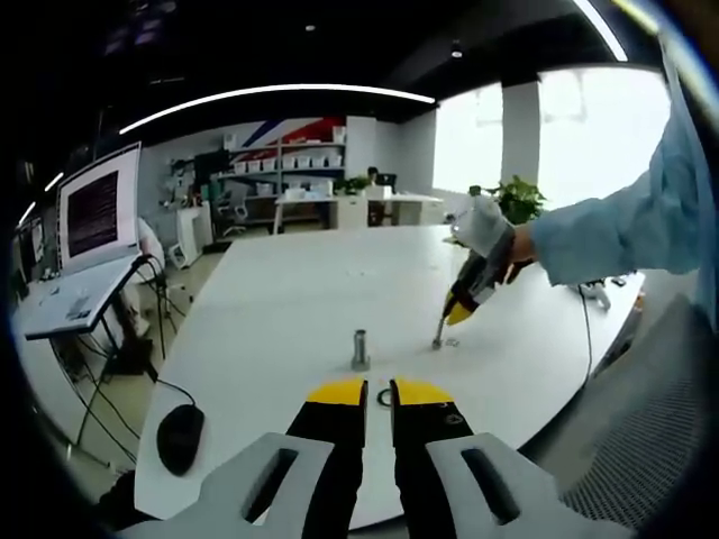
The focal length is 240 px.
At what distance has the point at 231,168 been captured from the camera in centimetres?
423.8

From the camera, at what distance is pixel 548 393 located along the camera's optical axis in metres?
0.273

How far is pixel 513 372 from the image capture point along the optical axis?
33.2 cm

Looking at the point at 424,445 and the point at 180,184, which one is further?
the point at 180,184

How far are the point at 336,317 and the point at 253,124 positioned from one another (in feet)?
19.087

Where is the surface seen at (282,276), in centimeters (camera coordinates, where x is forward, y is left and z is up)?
(66.5, 27.0, -0.9)

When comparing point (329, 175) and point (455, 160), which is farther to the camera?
point (329, 175)

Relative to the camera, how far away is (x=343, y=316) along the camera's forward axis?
1.623ft

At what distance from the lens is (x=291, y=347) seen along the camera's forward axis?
1.287 feet

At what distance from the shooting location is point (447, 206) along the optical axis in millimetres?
3960

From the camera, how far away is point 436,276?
2.283 feet

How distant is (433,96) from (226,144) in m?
4.524

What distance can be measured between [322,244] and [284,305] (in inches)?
19.65

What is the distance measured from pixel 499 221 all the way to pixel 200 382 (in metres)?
0.511

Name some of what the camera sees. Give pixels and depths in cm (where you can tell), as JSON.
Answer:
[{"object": "black ring", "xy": [385, 398]}, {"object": "small threaded stud", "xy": [439, 338], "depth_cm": 40.2}, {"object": "office monitor", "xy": [101, 208]}]

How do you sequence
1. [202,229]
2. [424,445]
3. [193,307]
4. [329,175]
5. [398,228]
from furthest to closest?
[329,175] → [202,229] → [398,228] → [193,307] → [424,445]

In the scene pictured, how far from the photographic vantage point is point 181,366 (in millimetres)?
297

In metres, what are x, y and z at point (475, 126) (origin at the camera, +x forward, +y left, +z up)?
(2.953, -1.587, 2.305)
